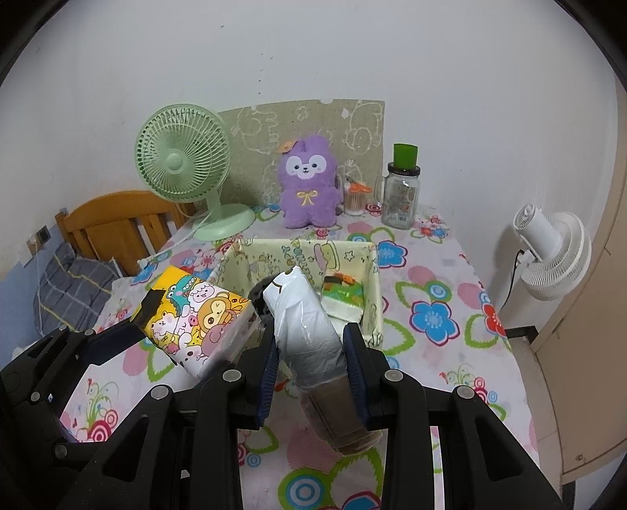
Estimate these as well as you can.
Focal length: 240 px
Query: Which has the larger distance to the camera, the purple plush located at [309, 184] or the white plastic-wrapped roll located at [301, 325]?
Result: purple plush
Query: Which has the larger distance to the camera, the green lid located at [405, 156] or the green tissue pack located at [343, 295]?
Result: green lid
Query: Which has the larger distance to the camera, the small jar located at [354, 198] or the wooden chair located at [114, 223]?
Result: wooden chair
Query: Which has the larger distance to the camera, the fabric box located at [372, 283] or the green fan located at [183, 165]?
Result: green fan
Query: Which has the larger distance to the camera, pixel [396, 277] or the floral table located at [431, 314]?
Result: pixel [396, 277]
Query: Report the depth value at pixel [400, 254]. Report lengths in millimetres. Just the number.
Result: 443
